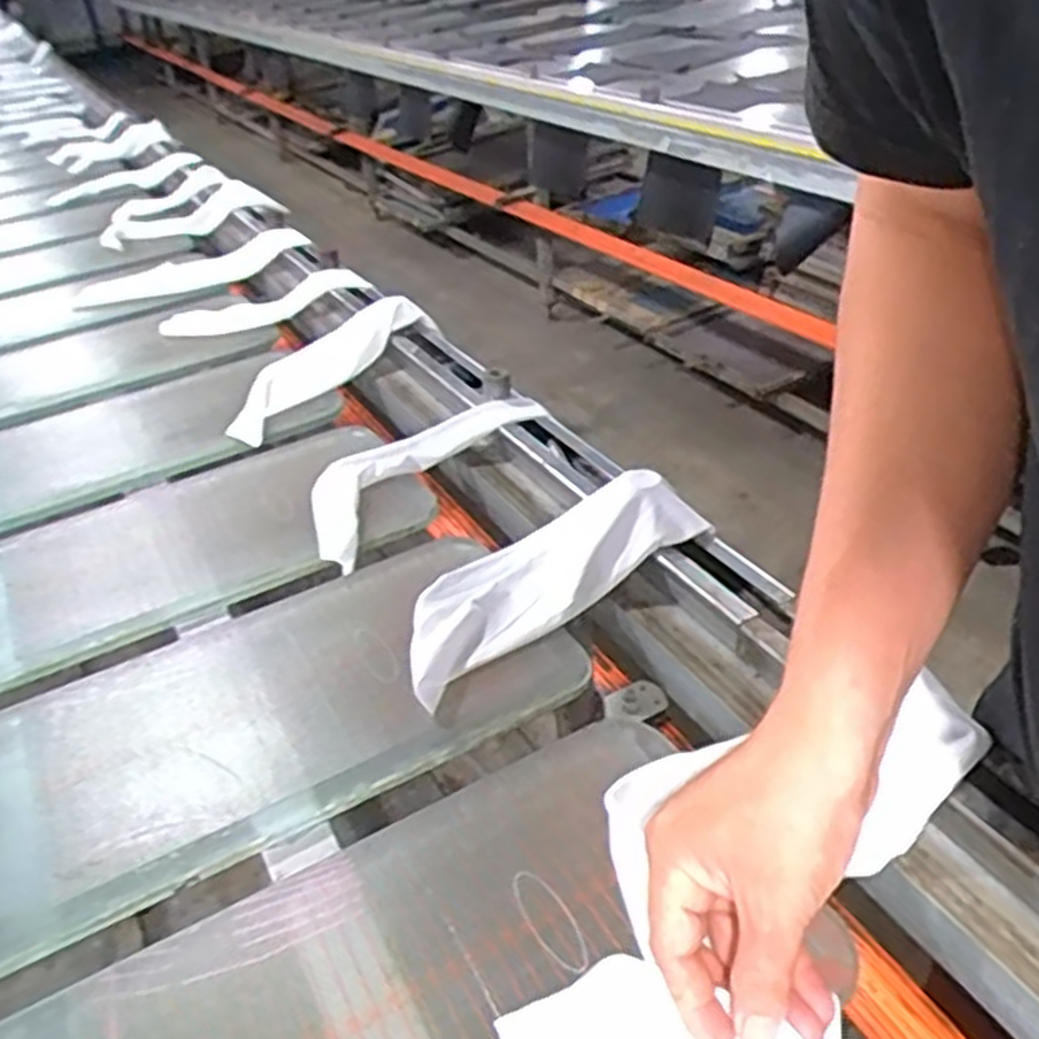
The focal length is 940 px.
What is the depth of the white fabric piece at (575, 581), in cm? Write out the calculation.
Edges: (409, 670), (676, 493)
Actual size ≈ 21.9 cm
Size in pixels = √((676 - 409)² + (670 - 493)²) = 320 px
Depth = focal length · actual size / size in pixels = 940 · 21.9 / 320 = 64.3 cm
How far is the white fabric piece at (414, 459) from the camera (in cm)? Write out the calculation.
Edges: (321, 559), (521, 400)
Actual size ≈ 21.5 cm
Size in pixels = √((521 - 321)² + (559 - 400)²) = 256 px
Depth = focal length · actual size / size in pixels = 940 · 21.5 / 256 = 78.9 cm
